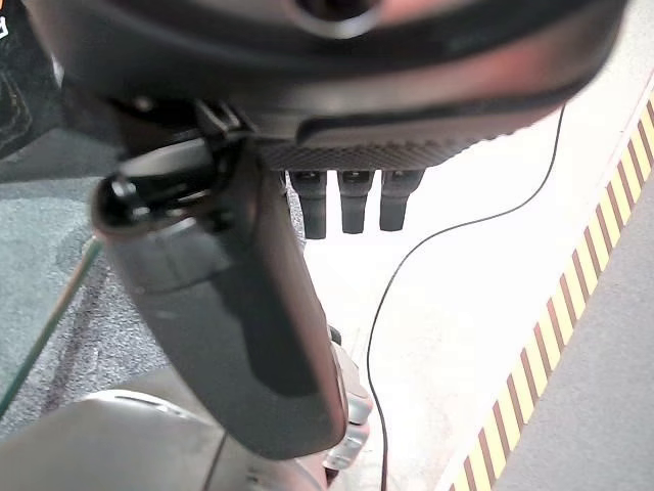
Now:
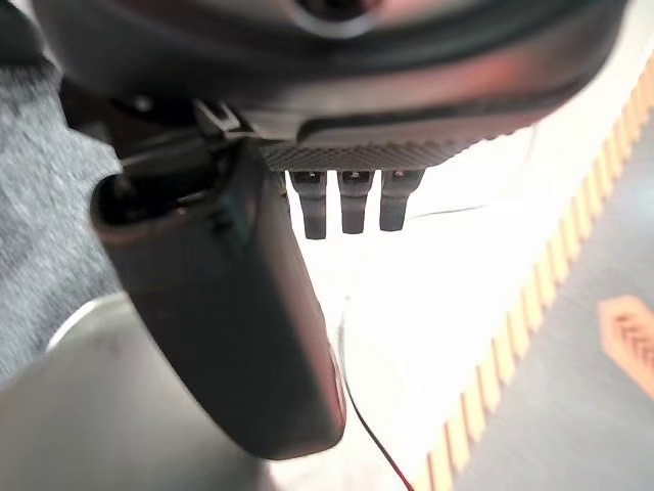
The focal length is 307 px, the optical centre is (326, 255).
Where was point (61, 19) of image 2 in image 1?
on the gripper
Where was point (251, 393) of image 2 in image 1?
on the gripper
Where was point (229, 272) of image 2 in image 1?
on the gripper
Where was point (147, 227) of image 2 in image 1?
on the gripper
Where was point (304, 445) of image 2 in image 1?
on the gripper
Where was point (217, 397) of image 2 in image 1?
on the gripper
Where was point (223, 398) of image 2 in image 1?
on the gripper
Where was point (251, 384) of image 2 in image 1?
on the gripper
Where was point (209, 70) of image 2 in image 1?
on the gripper
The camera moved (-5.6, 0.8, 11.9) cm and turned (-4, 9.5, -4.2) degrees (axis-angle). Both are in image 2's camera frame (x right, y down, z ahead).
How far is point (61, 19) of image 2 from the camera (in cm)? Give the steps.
In image 1: it moves with the camera, so can't triangulate
Depth ~ 4.1 cm
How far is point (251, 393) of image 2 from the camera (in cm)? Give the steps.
In image 1: it moves with the camera, so can't triangulate
Depth ~ 7.5 cm
